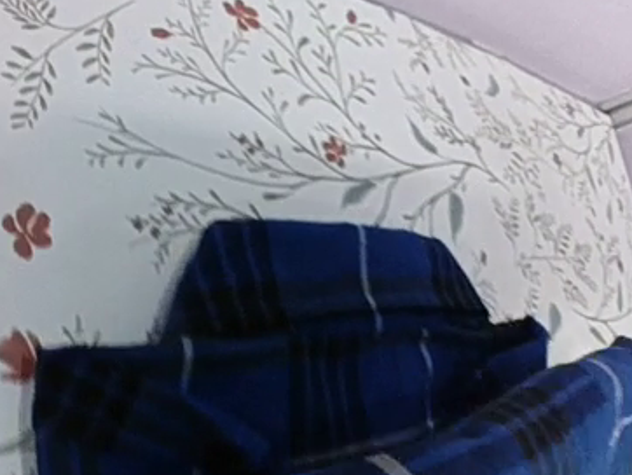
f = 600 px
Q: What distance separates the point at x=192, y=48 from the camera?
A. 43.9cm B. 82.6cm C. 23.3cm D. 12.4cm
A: C
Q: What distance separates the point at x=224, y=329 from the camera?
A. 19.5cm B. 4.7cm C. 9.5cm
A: A
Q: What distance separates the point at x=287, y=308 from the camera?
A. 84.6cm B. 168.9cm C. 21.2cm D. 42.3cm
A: C
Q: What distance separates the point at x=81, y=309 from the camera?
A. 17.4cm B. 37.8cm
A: A
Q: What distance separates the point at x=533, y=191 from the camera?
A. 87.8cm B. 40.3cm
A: B
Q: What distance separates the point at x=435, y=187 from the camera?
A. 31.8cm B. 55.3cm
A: A
